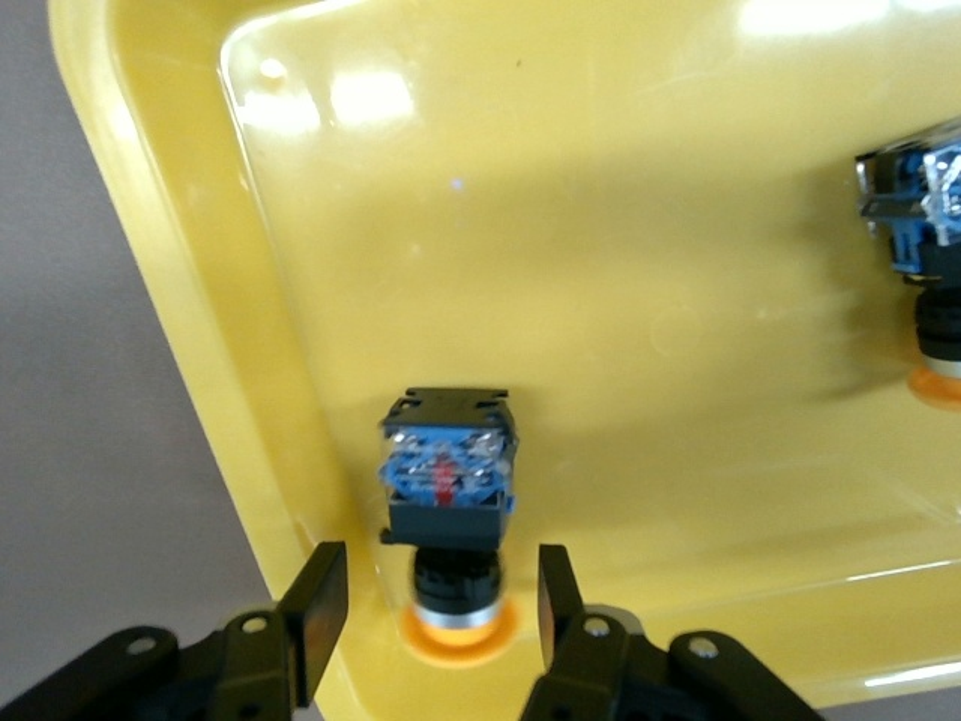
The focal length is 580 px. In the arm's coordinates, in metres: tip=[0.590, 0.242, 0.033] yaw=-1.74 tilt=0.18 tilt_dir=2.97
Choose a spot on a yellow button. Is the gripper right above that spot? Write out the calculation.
Yellow button: pixel (448, 497)
Spot straight below the gripper: (447, 558)
Gap right in the picture ≈ 0.002 m
Gap up in the picture ≈ 0.021 m
Picture right, in the arm's axes = (cos(yaw), sin(yaw)) = (cos(-1.74), sin(-1.74)) = (-0.168, -0.986)
Picture up, in the arm's axes = (-sin(yaw), cos(yaw)) = (0.986, -0.168)
Move = gap right × picture right + gap up × picture up = 0.002 × (-0.168, -0.986) + 0.021 × (0.986, -0.168) = (0.020, -0.006) m
New position = tip + move = (0.590, 0.242) + (0.020, -0.006) = (0.610, 0.236) m
Length of the move = √(0.020² + (-0.006)²) = 0.021 m
Lined up (within 0.02 m)? 0.021 ≥ 0.02, so no
